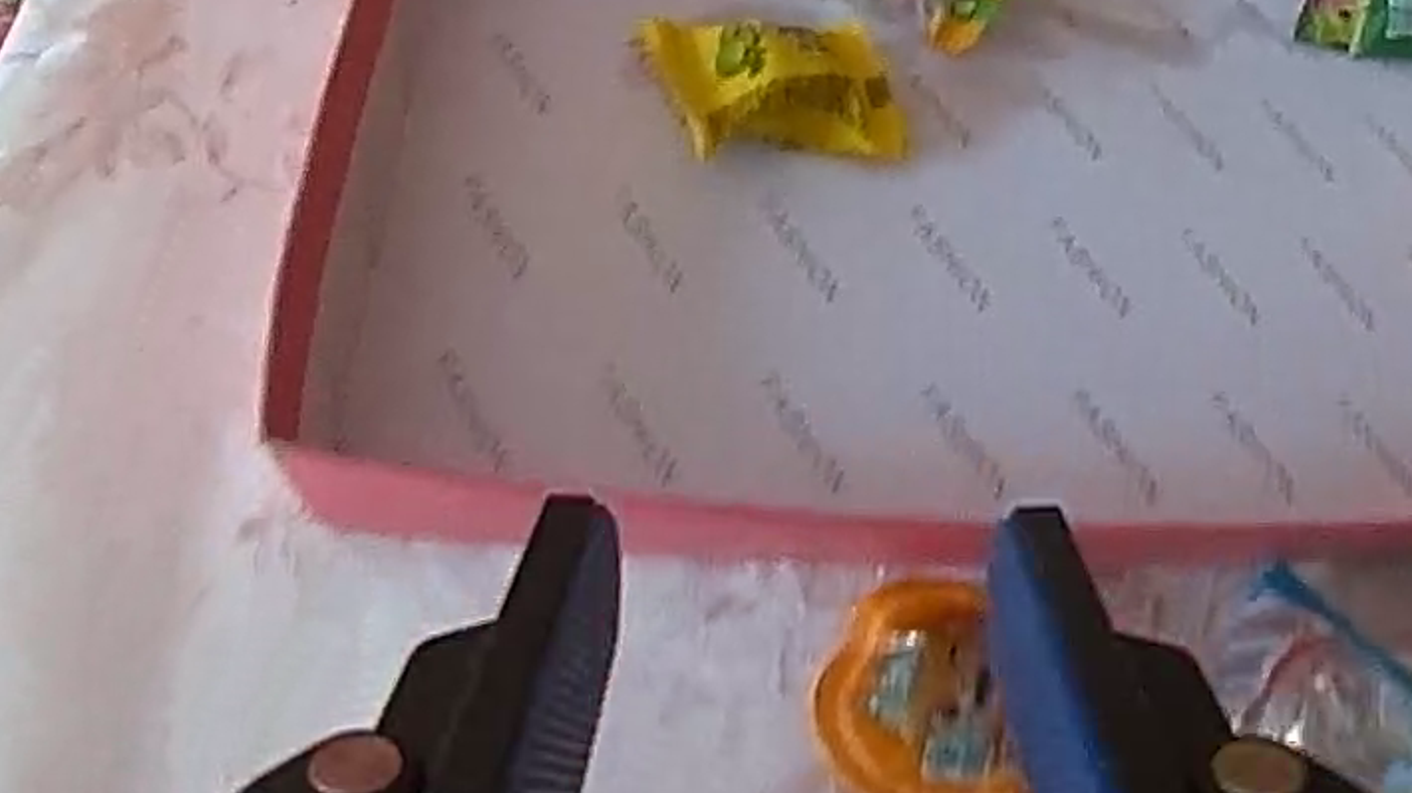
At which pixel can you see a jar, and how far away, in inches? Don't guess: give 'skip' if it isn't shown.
skip
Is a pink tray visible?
yes
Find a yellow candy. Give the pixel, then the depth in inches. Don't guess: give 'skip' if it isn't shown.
776,90, 8.3 inches
